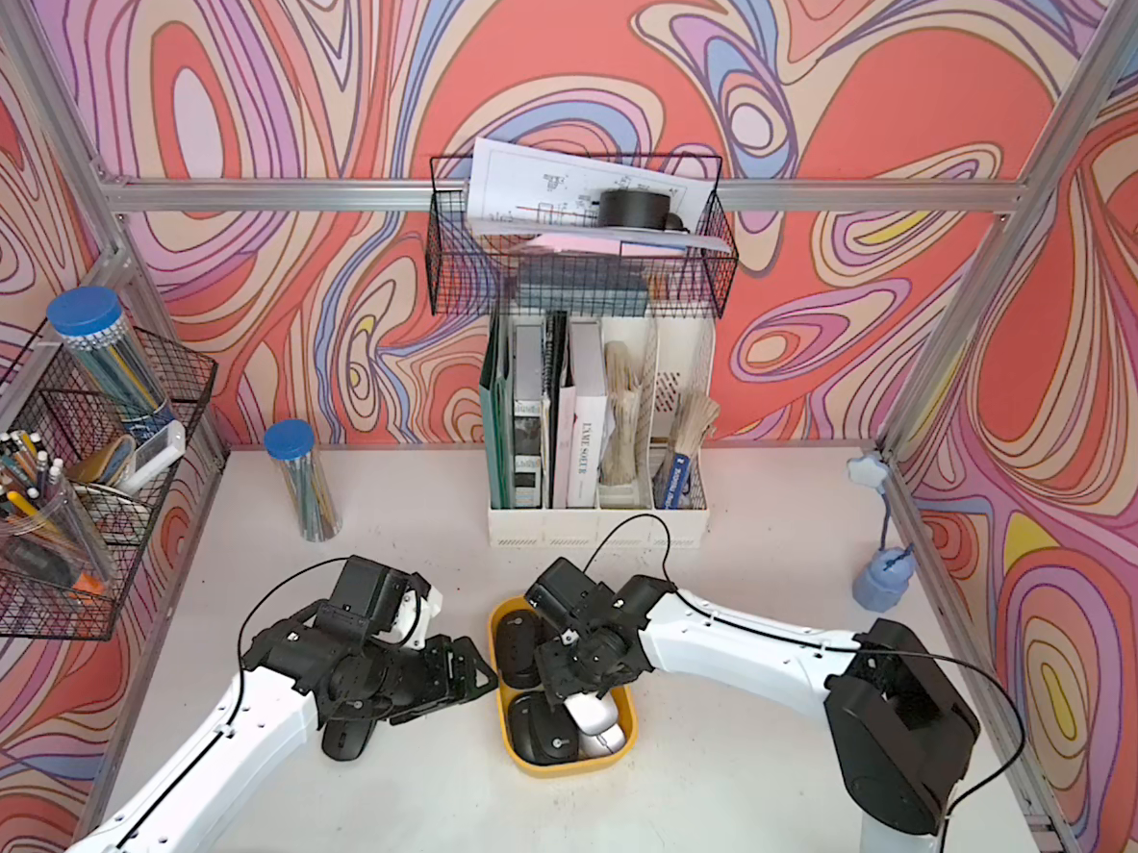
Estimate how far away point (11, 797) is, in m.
0.776
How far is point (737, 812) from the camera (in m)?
0.858
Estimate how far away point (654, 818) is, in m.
0.840
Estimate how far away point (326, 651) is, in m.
0.559
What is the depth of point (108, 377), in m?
0.751
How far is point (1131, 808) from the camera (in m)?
0.777
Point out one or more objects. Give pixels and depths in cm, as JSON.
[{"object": "black tape roll", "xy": [619, 209], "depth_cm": 84.0}, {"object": "white papers in basket", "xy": [510, 185], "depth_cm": 86.9}, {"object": "blue lid tube in basket", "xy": [90, 322], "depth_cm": 70.6}, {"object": "clear pen holder cup", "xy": [10, 484], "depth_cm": 61.2}, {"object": "green folder", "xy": [497, 390], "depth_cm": 88.3}]
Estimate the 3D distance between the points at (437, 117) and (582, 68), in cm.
18.2
